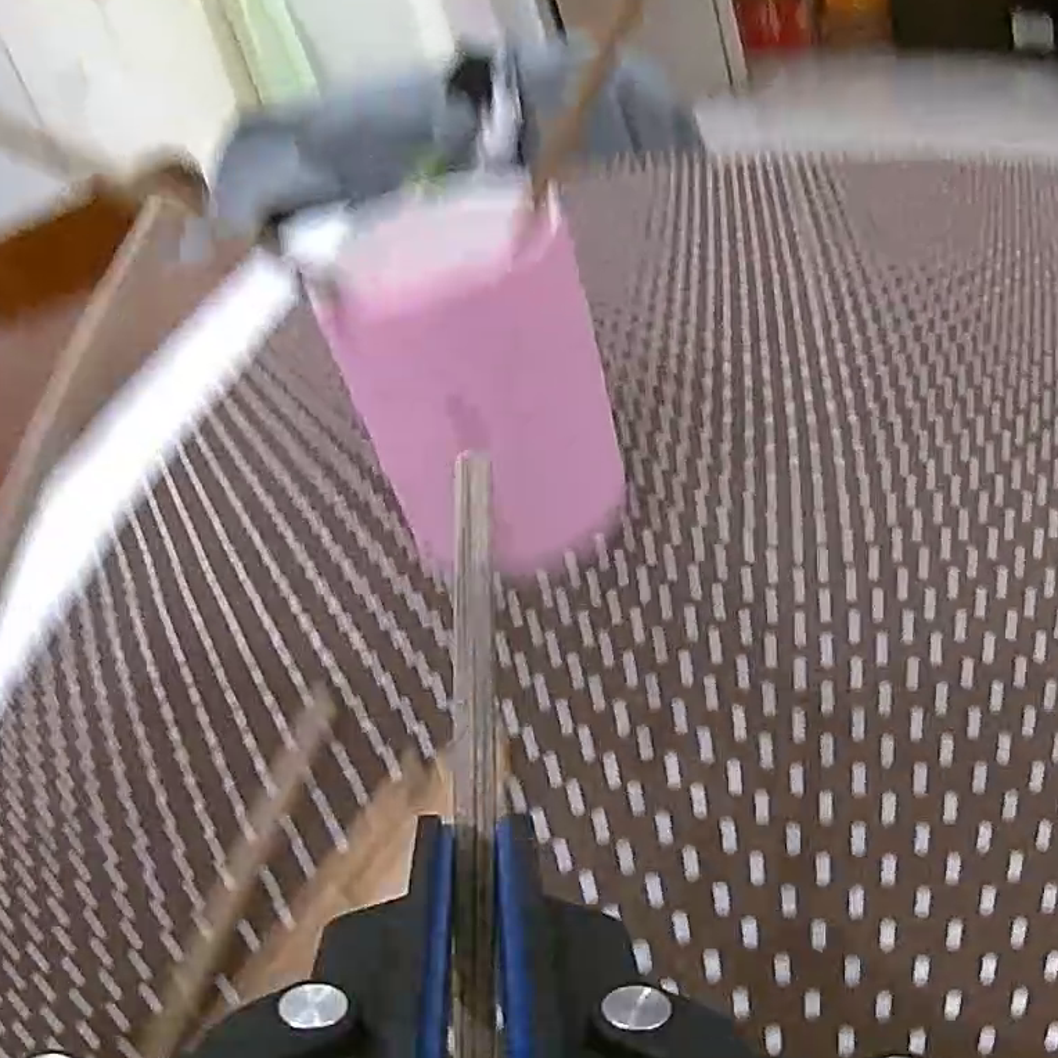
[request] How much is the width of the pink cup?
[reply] Roughly 7.7 cm
